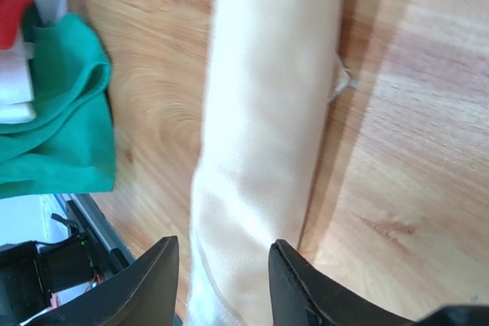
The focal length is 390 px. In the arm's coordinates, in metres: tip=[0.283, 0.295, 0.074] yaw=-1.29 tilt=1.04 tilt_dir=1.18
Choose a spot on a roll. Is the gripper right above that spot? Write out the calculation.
Roll: at (263, 140)
Where the gripper would land: (324, 213)
Gap right in the image ~ -0.010 m
Gap up in the image ~ 0.036 m
Image right, in the arm's axes = (cos(yaw), sin(yaw)) = (cos(-1.29), sin(-1.29)) = (0.277, -0.961)
Image up, in the arm's axes = (-sin(yaw), cos(yaw)) = (0.961, 0.277)
Move = gap right * image right + gap up * image up = -0.010 * (0.277, -0.961) + 0.036 * (0.961, 0.277) = (0.032, 0.020) m
Goal = tip + move = (0.283, 0.295) + (0.032, 0.020) = (0.315, 0.315) m
Distance to move = sqrt(0.032**2 + 0.020**2) = 0.038 m
Lined up (within 0.02 m)? 0.038 >= 0.02, so no
